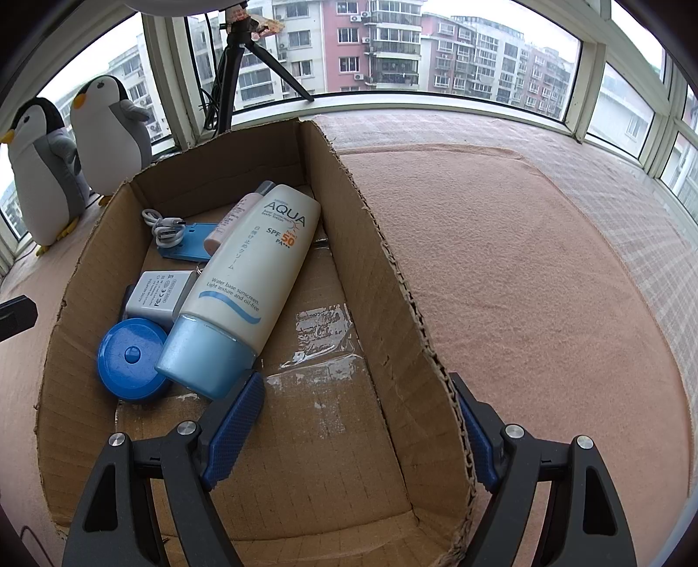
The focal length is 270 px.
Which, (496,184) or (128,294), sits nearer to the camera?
(128,294)

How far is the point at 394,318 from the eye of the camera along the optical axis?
87 mm

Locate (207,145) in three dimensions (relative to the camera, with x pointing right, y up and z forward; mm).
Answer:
(-112, 121, 164)

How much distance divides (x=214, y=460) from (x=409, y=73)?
560 mm

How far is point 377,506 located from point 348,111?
0.48m

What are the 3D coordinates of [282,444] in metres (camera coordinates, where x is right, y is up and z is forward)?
(-0.030, -0.063, 0.104)

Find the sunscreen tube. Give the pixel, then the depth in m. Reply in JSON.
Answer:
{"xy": [258, 266], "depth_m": 0.124}

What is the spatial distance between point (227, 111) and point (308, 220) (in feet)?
0.79

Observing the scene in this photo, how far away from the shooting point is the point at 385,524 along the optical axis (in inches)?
3.25

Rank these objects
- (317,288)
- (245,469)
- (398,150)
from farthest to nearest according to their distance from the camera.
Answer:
(398,150)
(317,288)
(245,469)

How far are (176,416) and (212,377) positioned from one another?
0.144ft

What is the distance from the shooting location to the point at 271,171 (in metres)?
0.20

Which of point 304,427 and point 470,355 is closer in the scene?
point 304,427

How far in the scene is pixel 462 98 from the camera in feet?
1.28

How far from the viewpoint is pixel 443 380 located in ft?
0.21

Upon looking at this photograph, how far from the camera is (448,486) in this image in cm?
6.1

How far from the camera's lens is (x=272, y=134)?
0.571 ft

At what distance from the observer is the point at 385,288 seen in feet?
0.29
